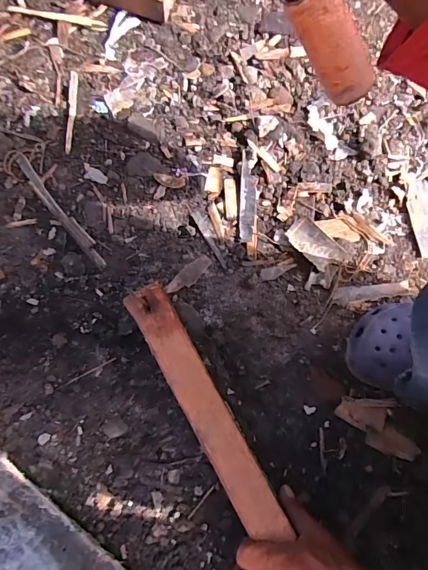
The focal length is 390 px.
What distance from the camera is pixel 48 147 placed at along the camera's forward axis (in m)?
0.500

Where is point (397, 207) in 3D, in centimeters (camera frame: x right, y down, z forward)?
(26.1, -11.0, 55.0)

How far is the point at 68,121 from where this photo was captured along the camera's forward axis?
0.515 metres

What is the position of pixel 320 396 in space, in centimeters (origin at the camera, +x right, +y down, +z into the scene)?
(13.0, 13.6, 47.2)

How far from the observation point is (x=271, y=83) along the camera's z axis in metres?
0.563

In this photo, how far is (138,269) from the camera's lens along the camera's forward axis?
1.573 feet

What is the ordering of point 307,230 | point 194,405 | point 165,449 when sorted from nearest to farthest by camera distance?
1. point 194,405
2. point 165,449
3. point 307,230

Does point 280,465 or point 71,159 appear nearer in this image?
point 280,465

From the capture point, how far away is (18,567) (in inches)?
14.01

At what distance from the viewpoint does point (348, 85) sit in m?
0.242

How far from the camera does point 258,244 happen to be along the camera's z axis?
52.2 centimetres

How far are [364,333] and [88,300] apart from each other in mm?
330

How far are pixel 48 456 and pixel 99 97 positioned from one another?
0.450 m

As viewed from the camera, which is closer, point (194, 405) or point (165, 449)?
point (194, 405)

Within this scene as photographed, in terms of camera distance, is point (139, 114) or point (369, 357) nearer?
point (369, 357)

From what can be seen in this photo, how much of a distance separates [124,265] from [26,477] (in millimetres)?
244

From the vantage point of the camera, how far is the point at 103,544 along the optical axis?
1.257 ft

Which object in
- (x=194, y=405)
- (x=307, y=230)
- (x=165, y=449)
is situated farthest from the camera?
(x=307, y=230)

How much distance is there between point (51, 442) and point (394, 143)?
0.595 metres

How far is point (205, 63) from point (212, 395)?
0.465m

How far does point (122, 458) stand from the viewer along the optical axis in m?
0.413

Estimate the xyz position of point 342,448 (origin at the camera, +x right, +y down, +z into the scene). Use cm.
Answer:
(15.1, 19.3, 45.6)

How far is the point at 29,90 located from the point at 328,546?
63.7 cm
